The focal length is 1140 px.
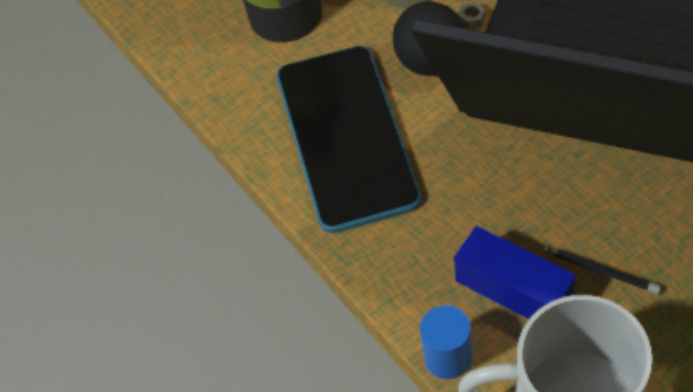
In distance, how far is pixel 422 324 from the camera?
2.379ft

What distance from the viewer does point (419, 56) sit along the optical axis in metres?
0.852

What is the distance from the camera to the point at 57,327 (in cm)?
152.4

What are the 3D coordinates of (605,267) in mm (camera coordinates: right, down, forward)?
(179, 49, 774)

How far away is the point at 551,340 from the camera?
0.725 m

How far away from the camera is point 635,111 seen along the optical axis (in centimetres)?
71.5

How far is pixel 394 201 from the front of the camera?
2.695 ft

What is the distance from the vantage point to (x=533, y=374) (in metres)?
0.741

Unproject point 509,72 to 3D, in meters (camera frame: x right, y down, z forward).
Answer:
(0.101, -0.076, 0.702)

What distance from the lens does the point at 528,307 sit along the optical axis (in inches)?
29.62
